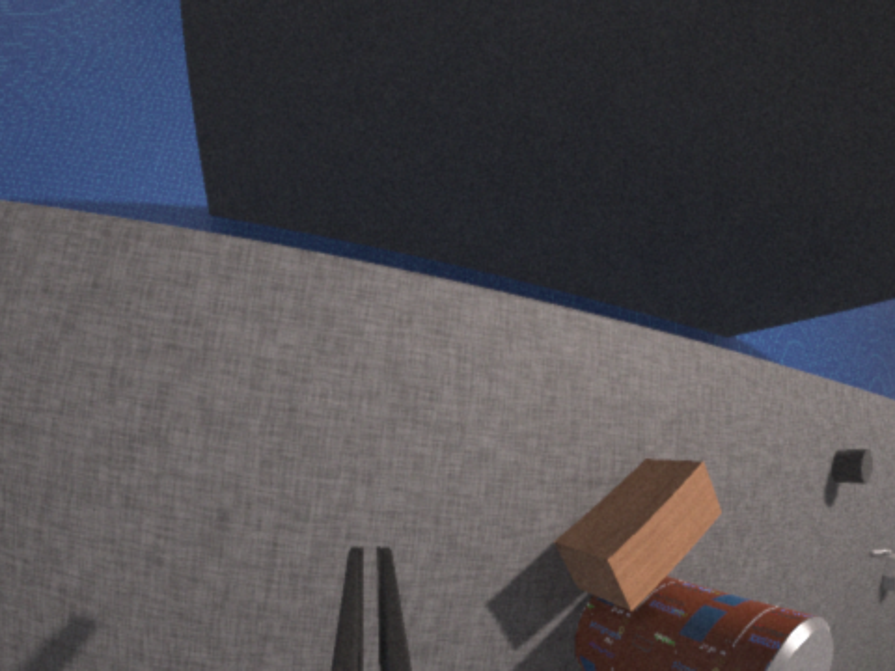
Query: Is 0.3 meters more than the distance from the fingertips to the cap near (853, 466)? Write 1 for yes and 0 for no.
Result: 0
Query: Left/right offset of the spot at pixel (230, 360) with respect to the end effector in metres? Roughly is fine.
Result: left by 0.06
Query: How much should the hand move up or down, in its own frame, to line up with the can near (700, 634) in metres? Roughly is fine.
Result: down by 0.08
